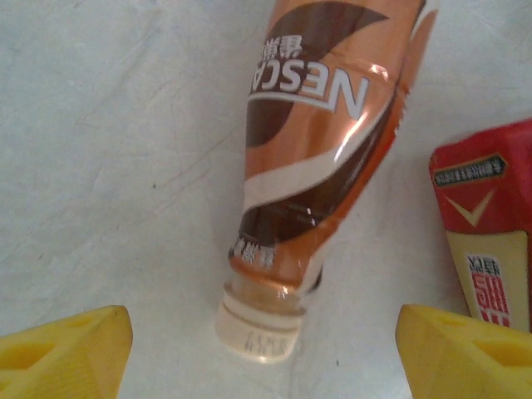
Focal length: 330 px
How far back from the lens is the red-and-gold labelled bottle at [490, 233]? In camera coordinates, the red-and-gold labelled bottle at [490, 233] has a depth of 4.6 inches.
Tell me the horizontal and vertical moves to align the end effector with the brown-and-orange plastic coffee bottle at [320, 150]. Relative to where the gripper currently aims, the brown-and-orange plastic coffee bottle at [320, 150] lies 0.7 inches to the right and 1.7 inches up.
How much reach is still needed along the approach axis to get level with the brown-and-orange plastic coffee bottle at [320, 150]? The brown-and-orange plastic coffee bottle at [320, 150] lies ahead of the gripper tips, along the gripper axis, by 1.2 inches.
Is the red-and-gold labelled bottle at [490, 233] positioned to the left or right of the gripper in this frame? Relative to the end effector, the red-and-gold labelled bottle at [490, 233] falls on the right.
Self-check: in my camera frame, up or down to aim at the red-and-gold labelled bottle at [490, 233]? Aiming the end effector at the red-and-gold labelled bottle at [490, 233] requires, in the camera image, a move up.
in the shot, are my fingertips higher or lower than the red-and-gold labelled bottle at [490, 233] In the shot, the fingertips appear lower than the red-and-gold labelled bottle at [490, 233].
